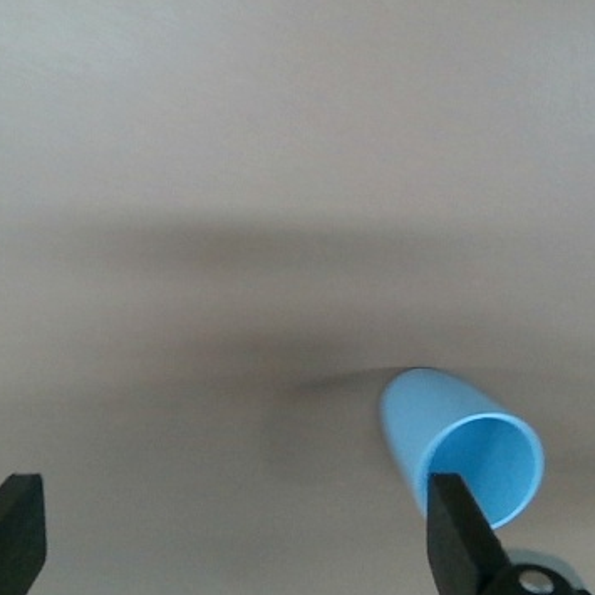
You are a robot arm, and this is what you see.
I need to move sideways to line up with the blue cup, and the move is thirteen centimetres to the right.
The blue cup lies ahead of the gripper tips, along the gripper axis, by twenty-four centimetres.
